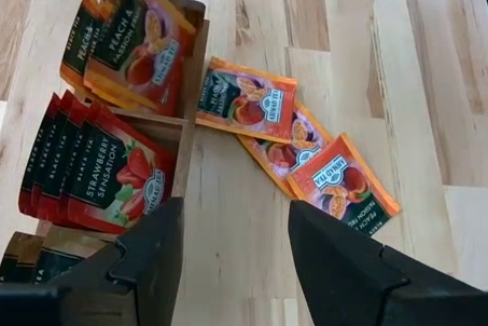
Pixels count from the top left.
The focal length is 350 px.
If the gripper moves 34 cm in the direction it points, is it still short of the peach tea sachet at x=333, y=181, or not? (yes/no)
no
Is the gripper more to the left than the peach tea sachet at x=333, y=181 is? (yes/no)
yes
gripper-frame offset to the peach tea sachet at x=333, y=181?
right by 8.2 cm, down by 5.4 cm and forward by 14.7 cm
